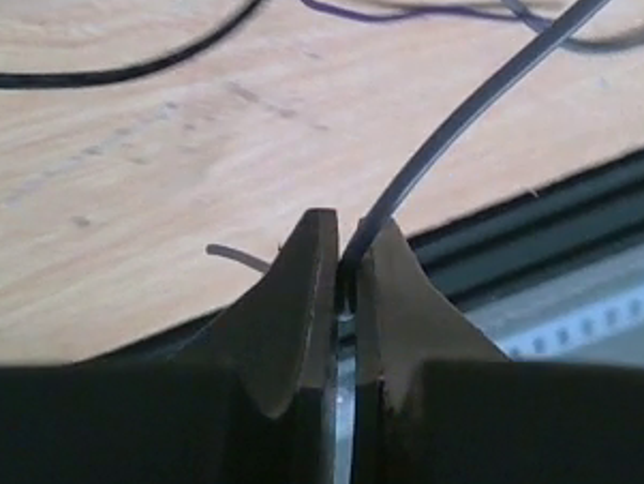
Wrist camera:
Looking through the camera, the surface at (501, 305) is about 326 millimetres away.
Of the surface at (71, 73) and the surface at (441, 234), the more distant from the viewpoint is the surface at (441, 234).
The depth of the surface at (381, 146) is 235 millimetres.
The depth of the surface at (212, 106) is 205 millimetres.
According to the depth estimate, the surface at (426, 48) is 207 millimetres from the camera.
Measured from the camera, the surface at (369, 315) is 96 millimetres away.
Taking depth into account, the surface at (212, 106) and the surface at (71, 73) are 35 millimetres apart.
